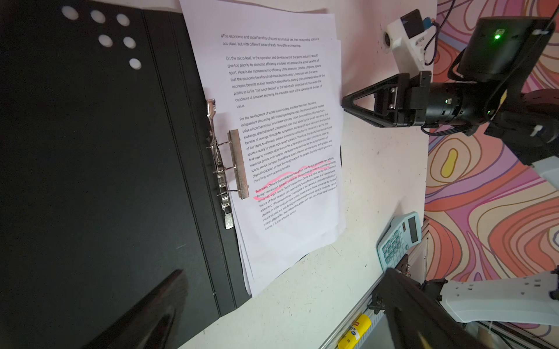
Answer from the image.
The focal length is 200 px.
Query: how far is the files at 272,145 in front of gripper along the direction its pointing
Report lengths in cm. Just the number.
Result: 18.0
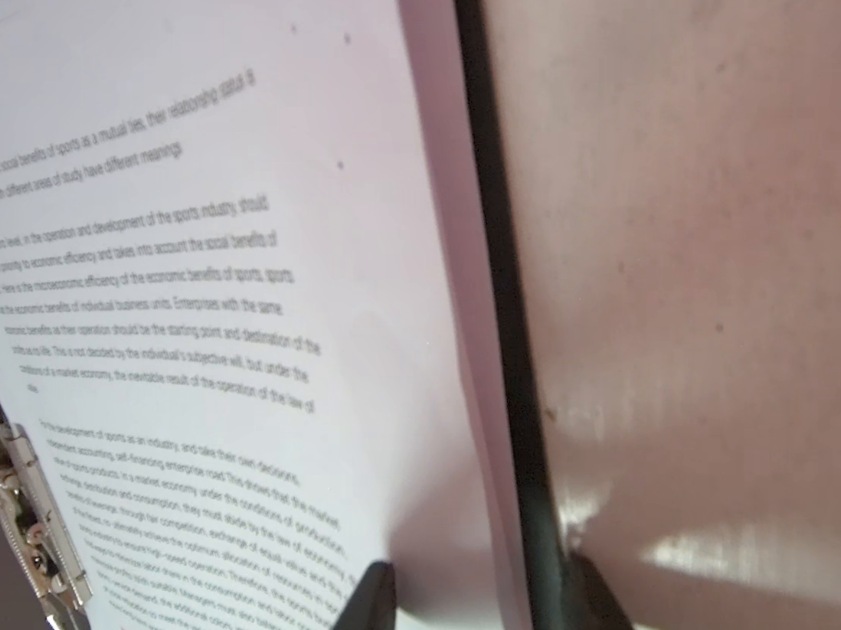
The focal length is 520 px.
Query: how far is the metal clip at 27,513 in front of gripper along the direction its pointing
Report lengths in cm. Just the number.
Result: 9.0
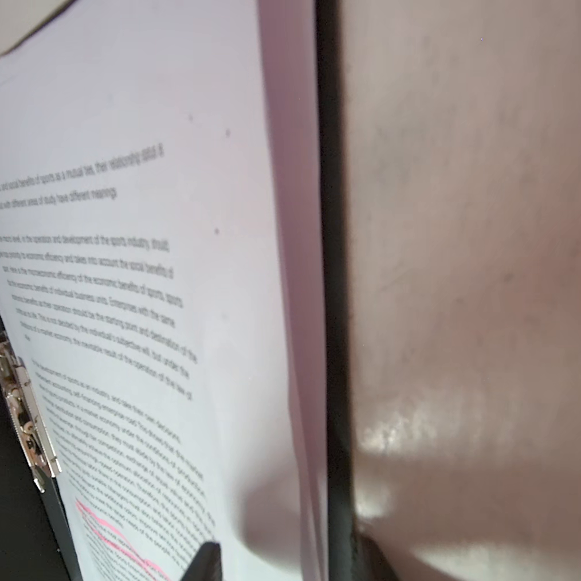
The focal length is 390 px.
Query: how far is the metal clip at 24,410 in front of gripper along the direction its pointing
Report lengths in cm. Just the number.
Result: 12.8
